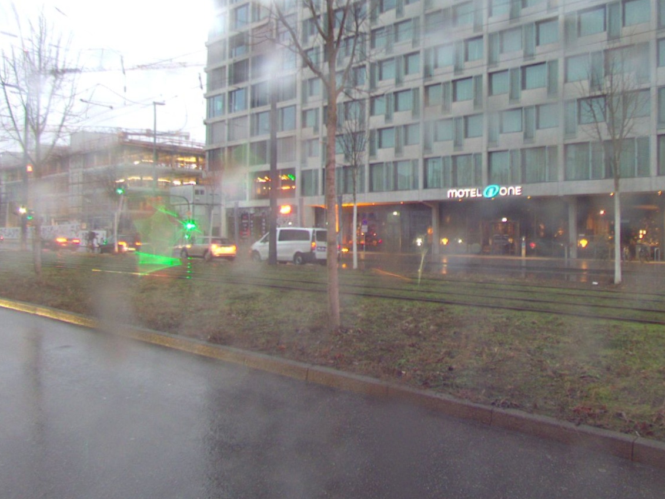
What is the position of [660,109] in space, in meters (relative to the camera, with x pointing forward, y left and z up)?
(33.03, -19.39, 8.00)

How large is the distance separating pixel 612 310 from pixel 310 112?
48.2 m

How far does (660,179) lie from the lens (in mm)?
33033

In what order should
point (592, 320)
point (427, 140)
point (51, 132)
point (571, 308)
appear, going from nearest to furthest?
point (592, 320)
point (571, 308)
point (51, 132)
point (427, 140)

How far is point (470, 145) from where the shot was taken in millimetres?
42358

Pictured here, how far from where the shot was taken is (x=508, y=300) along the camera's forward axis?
10994mm

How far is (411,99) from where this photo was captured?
4641 centimetres

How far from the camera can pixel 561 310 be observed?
31.2 ft

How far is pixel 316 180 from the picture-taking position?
54.1m

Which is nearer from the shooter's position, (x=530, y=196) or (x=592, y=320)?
(x=592, y=320)

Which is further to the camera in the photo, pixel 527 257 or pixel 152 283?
pixel 527 257

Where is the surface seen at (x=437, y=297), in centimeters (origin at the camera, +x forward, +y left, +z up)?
(1153, -208, -92)

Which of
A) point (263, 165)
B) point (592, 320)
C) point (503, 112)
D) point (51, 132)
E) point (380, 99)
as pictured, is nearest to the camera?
point (380, 99)

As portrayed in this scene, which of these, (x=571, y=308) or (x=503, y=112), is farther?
(x=503, y=112)

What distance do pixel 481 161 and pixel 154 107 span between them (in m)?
22.4

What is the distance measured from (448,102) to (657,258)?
1820cm

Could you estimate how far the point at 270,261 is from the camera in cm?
2598

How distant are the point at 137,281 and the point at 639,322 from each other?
1308cm

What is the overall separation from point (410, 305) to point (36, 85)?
10.5m

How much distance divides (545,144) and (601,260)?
827 centimetres

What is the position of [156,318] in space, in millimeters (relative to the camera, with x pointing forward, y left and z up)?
(9157, 2641, -995)

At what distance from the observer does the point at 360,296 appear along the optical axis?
11990 mm

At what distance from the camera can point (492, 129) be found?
4114 cm
